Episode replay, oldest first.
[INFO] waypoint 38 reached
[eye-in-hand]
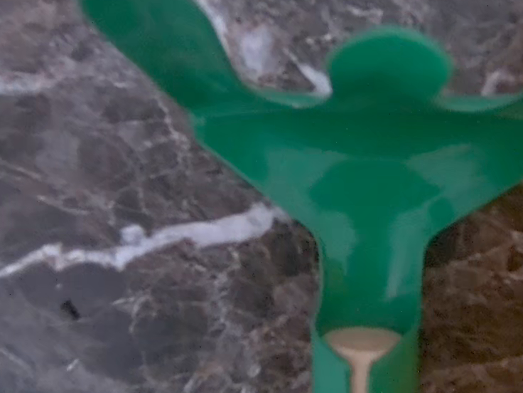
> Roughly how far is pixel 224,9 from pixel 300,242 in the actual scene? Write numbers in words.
Four centimetres
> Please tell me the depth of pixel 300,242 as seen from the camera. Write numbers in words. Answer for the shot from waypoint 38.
Nine centimetres
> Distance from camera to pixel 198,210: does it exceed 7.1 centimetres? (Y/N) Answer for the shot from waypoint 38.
Y
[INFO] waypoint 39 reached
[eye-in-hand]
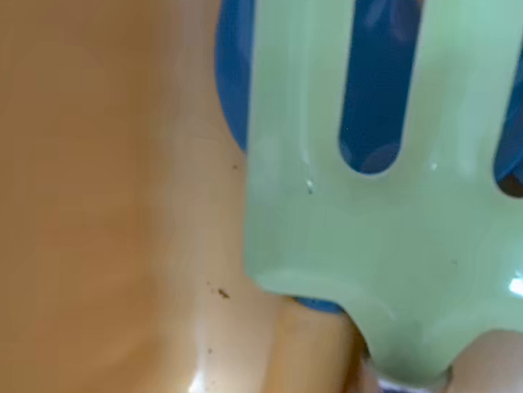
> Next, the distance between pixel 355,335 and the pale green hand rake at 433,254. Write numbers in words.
Three centimetres
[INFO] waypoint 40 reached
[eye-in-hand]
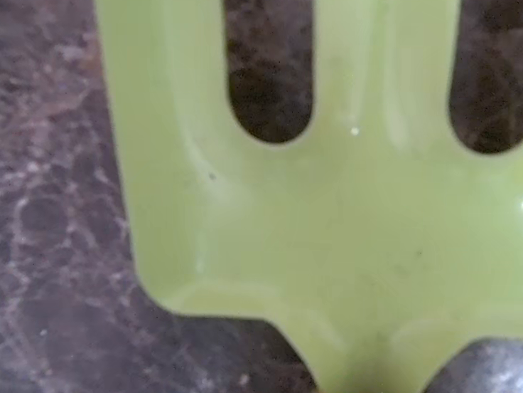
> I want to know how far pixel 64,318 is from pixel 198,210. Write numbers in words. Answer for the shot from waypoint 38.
Three centimetres
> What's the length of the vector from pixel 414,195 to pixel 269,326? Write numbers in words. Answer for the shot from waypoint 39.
Five centimetres
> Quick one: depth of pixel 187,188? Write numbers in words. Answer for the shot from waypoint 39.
Twelve centimetres
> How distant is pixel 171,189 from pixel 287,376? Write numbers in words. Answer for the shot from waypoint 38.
Four centimetres
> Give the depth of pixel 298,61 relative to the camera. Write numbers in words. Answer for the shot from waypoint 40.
Eight centimetres
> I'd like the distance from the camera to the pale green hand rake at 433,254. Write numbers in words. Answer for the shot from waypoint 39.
Nine centimetres
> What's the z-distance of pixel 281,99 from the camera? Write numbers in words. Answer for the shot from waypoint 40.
Eight centimetres
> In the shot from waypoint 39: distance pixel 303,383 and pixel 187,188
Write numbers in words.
Five centimetres
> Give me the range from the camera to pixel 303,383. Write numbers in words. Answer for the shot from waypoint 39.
Ten centimetres
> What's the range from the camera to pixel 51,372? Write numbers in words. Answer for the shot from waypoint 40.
Ten centimetres
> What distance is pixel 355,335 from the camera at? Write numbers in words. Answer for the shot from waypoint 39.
Ten centimetres
